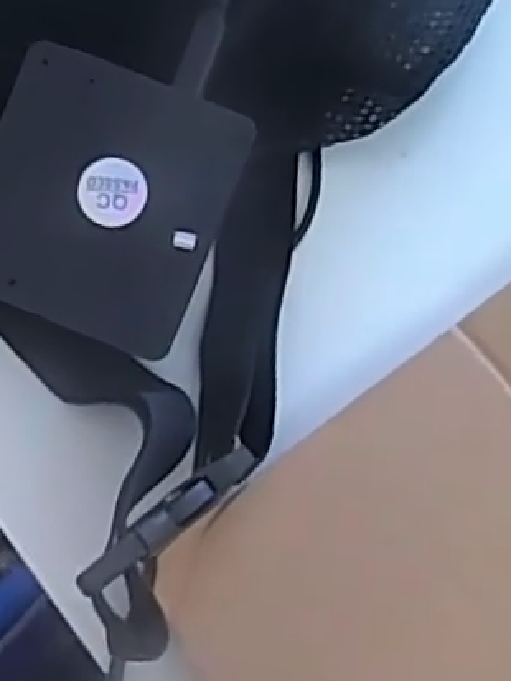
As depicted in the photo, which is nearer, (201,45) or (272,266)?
(201,45)

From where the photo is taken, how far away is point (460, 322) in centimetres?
33.2

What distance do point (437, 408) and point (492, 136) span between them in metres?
0.105

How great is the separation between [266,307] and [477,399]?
0.232 feet

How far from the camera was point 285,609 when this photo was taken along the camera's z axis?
1.012 feet

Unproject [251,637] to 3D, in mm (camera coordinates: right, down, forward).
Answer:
(-2, 85, 306)

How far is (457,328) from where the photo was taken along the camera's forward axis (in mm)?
332

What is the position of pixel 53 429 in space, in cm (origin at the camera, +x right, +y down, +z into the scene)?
(-6.9, 3.0, 34.5)

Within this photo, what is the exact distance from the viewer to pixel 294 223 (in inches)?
13.47

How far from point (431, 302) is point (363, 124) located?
65 millimetres

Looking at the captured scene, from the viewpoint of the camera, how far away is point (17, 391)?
344mm

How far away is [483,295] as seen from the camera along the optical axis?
336 millimetres

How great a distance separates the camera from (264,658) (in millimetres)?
305

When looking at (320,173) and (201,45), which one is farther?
(320,173)

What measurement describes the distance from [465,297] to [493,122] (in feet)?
0.244

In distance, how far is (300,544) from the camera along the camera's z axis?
0.311 metres

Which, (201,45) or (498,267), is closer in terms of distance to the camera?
(201,45)

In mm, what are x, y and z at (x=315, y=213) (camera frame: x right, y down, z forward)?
(20, -44, 345)

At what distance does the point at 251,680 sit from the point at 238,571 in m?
0.029

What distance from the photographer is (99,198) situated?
11.52 inches

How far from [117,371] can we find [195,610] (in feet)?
0.245
